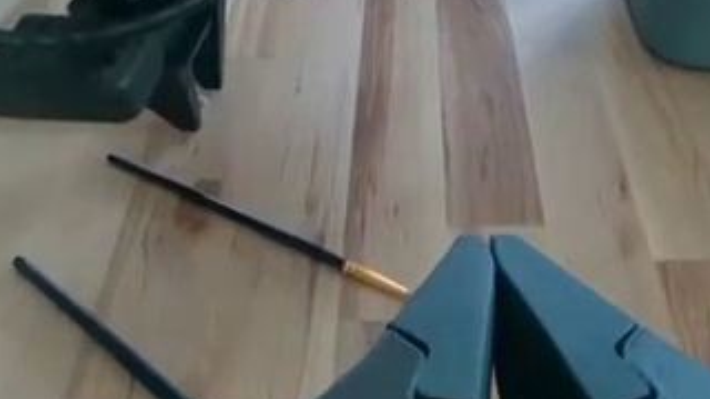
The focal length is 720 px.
The front-to-back separation from the spot at [577, 391] back to the spot at [229, 369] is 20.9 centimetres.
The front-to-back separation from the spot at [349, 351] back to the spot at [458, 138] is 7.7 centimetres.
The front-to-back separation from the spot at [606, 373] back to the spot at [14, 249] is 24.9 centimetres.
